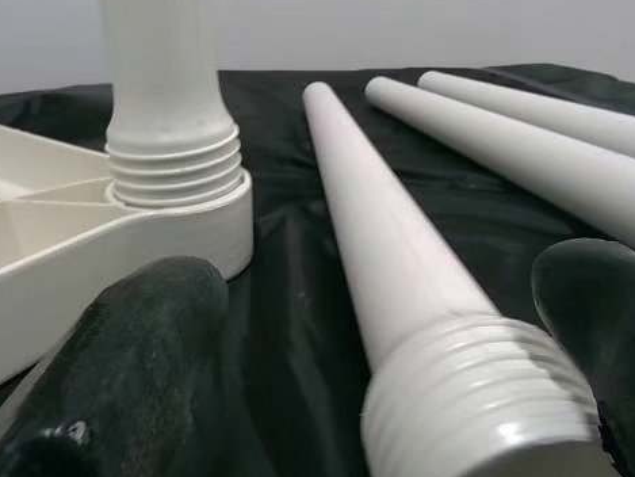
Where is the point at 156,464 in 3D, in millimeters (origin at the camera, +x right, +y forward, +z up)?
(-20, 70, -28)

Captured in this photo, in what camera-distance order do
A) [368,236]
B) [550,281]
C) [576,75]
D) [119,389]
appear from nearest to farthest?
[119,389] < [550,281] < [368,236] < [576,75]

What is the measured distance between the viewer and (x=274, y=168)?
1.036 ft

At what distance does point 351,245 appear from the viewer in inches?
6.76

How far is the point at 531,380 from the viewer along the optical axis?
0.294ft

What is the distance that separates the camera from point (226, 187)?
0.215m

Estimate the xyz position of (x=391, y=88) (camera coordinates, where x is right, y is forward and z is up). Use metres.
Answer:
(0.058, 0.414, 0.115)

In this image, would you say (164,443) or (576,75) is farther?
(576,75)

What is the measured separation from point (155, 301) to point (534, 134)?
0.245 metres

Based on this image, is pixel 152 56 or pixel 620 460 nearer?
pixel 620 460

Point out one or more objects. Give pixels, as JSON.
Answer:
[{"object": "loose leg", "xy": [473, 426]}]

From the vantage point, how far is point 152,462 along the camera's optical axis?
0.069m

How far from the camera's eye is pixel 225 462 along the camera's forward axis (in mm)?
141

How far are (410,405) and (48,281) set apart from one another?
13.6 centimetres

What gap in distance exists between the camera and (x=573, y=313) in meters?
0.085

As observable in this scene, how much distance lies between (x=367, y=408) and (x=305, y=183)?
7.95 inches

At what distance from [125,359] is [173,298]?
0.015 meters

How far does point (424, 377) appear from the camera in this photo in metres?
0.097
